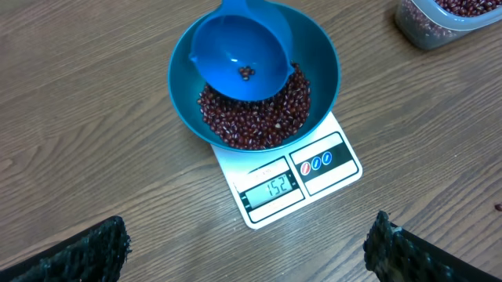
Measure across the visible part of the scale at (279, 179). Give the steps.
Physical span ~ 15.1 cm
Edges: (231, 189), (346, 138)
Apparent span = sqrt((346 - 231)**2 + (189 - 138)**2) = 126 px
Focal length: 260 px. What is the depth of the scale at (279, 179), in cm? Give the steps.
Distance = focal length * physical span / apparent span = 260 * 15.1 / 126 = 31.2 cm
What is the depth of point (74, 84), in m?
0.366
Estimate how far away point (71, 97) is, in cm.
36.0
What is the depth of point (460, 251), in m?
0.287
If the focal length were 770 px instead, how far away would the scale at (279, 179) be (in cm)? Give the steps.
Distance = focal length * physical span / apparent span = 770 * 15.1 / 126 = 92.3 cm
